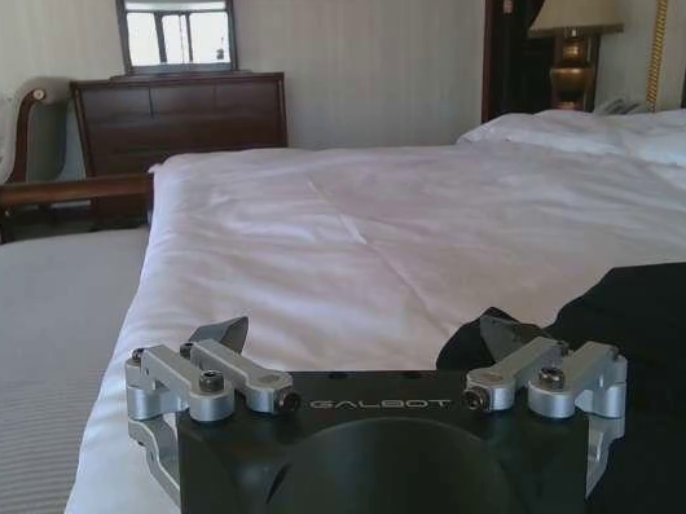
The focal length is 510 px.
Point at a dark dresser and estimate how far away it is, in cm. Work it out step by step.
Location: (137, 122)
Edges: (79, 130), (284, 109)
Size in pixels = sqrt((284 - 79)^2 + (130 - 109)^2) = 206 px
Real size: about 113.9 cm
Depth = focal length * real size / size in pixels = 510 * 113.9 / 206 = 282.0 cm
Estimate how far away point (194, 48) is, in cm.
325.9
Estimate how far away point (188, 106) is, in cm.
290.1
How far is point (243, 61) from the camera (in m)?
3.386
